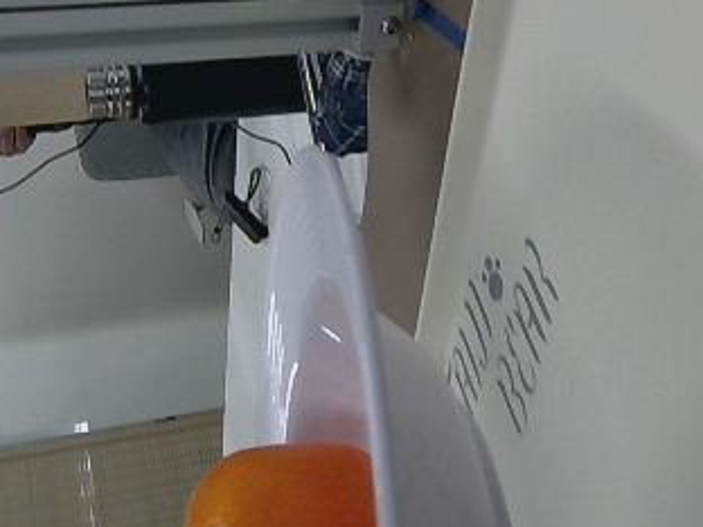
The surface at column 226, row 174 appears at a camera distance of 1481 mm.
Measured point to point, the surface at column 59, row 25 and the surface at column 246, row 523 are 320 mm apart.
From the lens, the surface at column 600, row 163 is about 361 mm away.
